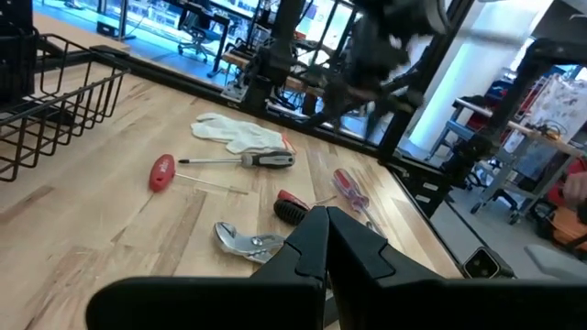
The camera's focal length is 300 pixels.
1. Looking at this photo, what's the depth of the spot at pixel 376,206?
That's 467 mm.
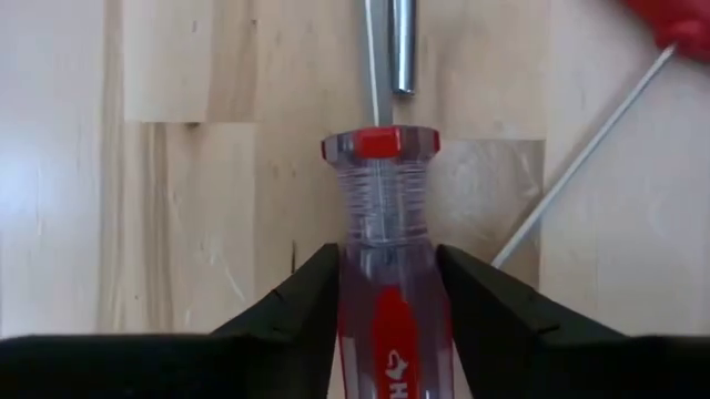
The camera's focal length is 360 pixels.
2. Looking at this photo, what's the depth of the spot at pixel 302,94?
That's 102 mm.
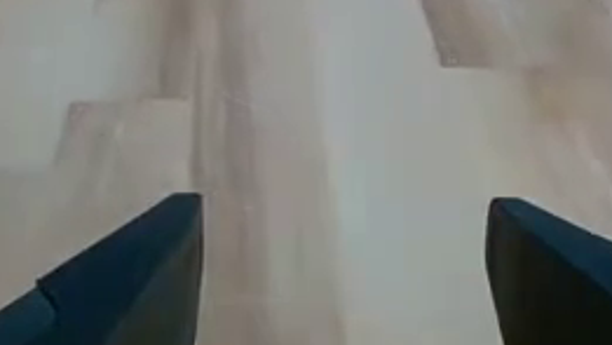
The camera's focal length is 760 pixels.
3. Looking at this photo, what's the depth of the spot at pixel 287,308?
That's 210 mm.
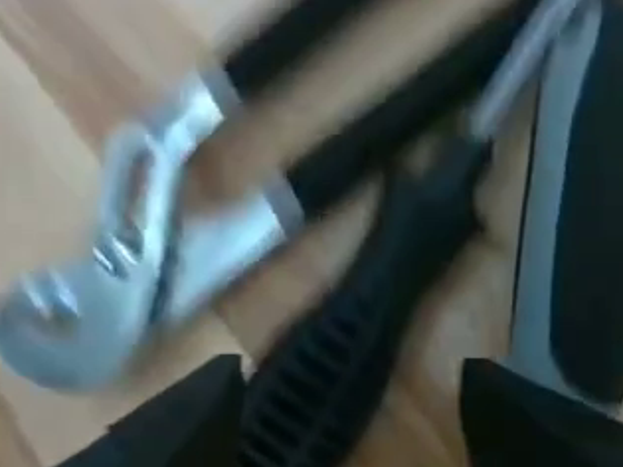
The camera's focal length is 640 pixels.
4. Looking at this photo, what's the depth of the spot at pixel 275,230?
That's 152 mm.
